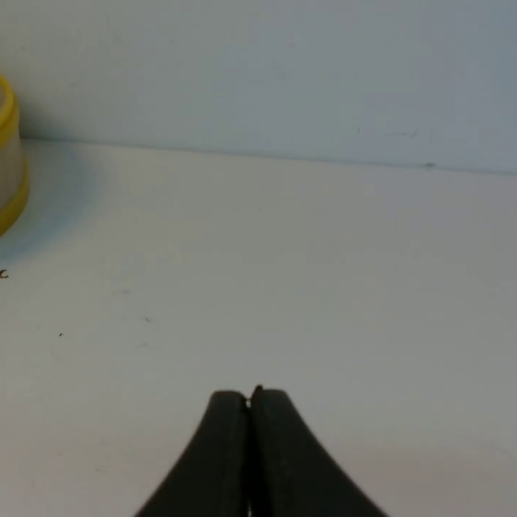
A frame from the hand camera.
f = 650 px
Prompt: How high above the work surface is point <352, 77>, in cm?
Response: Its height is 7.1 cm.

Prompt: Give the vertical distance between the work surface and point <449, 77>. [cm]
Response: It's 7.6 cm up.

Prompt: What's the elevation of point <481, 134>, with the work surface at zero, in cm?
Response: Its height is 3.2 cm.

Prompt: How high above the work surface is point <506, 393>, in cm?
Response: It's 0.0 cm up.

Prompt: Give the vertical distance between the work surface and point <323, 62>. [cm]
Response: Its height is 8.0 cm.

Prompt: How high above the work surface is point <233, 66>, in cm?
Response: Its height is 7.2 cm.

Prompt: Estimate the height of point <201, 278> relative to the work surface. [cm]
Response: It's 0.0 cm up.

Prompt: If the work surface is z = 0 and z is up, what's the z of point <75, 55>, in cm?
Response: Its height is 7.1 cm.

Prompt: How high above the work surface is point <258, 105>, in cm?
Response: It's 4.2 cm up.

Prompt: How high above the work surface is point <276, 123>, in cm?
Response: It's 2.8 cm up.

